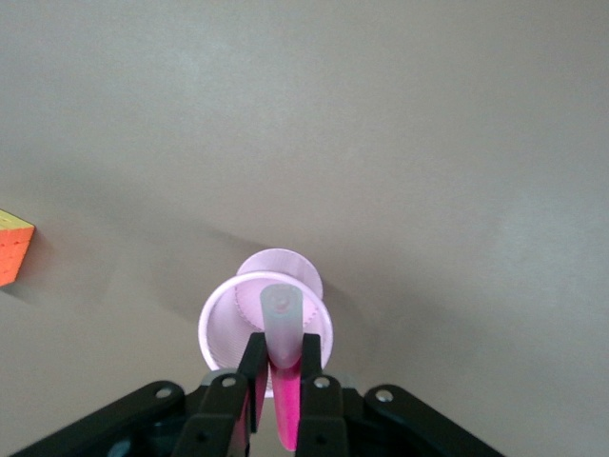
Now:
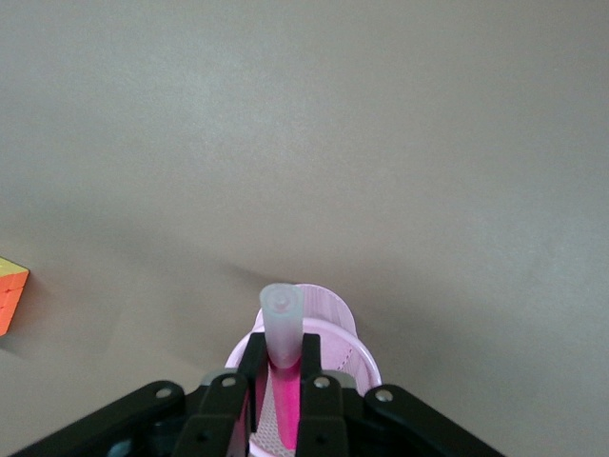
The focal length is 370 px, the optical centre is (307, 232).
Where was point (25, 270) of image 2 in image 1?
[31, 226]
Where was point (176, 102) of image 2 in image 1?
[169, 79]
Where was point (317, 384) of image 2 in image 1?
on the gripper
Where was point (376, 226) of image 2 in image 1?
[344, 200]
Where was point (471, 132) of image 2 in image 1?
[432, 120]
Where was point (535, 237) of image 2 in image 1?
[483, 216]
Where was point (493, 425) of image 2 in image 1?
[437, 377]
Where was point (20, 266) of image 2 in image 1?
[26, 222]
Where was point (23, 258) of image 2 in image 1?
[29, 215]
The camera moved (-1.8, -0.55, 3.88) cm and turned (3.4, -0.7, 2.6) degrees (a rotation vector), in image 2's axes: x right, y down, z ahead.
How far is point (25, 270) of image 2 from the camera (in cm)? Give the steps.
Same point in image 1: (31, 226)
Lens distortion: small
Without the rotation = (31, 226) rotated by (-3.4, 0.7, -2.6) degrees = (38, 260)
Disparity in x = 38 − 25 = 13 px
Pixels from centre = 38 − 307 = -269 px
Depth = (focal length × move right − pixels from centre × move ahead) / disparity = (370 × (-1.8) − (-269) × 3.88) / 13 = (-666 − (-1043.72)) / 13 = 377.72 / 13 = 29.1 cm
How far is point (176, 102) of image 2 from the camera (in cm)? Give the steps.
Same point in image 1: (169, 79)
Lens distortion: small
Without the rotation = (169, 79) rotated by (-3.4, 0.7, -2.6) degrees = (171, 111)
Disparity in y = 111 − 102 = 9 px, too small to triangulate
Estimated depth ≈ 28.7 cm
